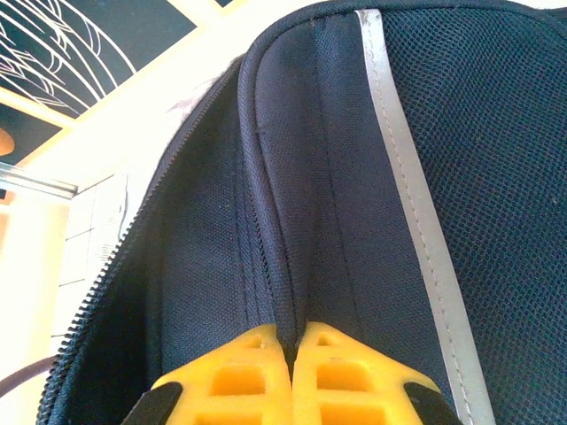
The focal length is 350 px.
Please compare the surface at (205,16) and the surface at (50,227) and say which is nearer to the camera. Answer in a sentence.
That would be the surface at (205,16).
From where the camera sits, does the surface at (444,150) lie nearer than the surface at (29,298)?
Yes
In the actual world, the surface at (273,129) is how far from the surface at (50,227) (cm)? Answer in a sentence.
My estimate is 86.0 centimeters.
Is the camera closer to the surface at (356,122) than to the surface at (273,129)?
No
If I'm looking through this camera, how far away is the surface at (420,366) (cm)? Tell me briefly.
Roughly 11.1 centimeters from the viewpoint.
